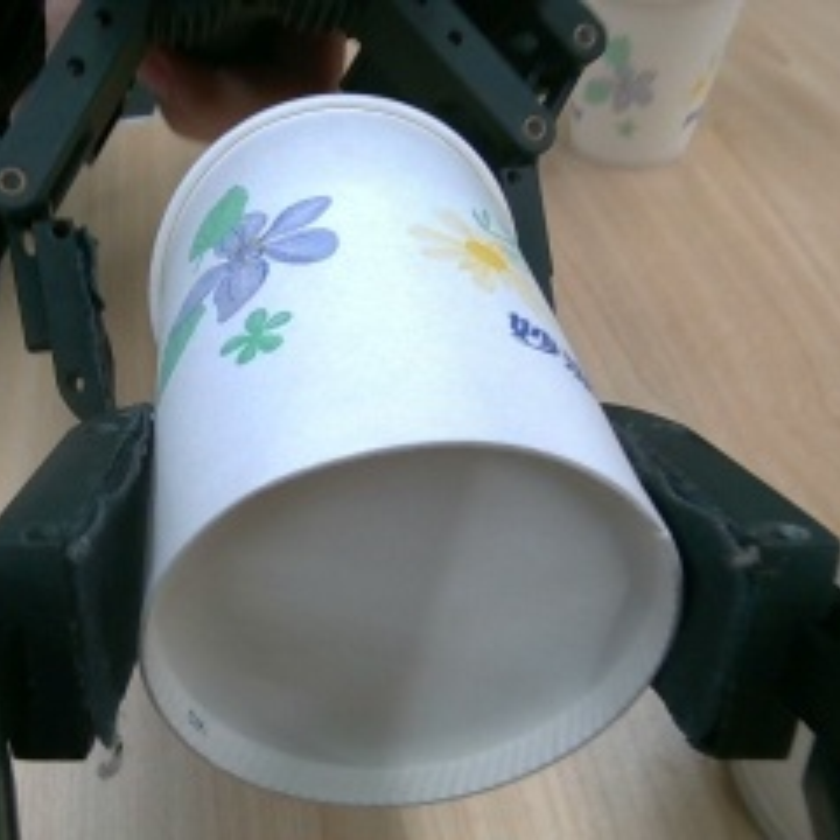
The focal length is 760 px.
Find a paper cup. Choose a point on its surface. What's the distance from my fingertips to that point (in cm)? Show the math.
Where the fingertips would meet: at (370, 463), depth ≈ 11.2 cm
Paper cup: at (411, 586), depth ≈ 7.4 cm
Forward = object depth − fingertip depth = 7.4 − 11.2 = -3.8 cm
Right of the fingertips ≈ 0.1 cm
Down from the fingertips ≈ 1.0 cm
Straight-line distance = √(forward² + right² + down²) = √((-3.8)² + 0.1² + 1.0²) = 3.9 cm
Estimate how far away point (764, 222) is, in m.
0.310
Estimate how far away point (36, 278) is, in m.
0.134
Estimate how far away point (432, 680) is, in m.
0.080
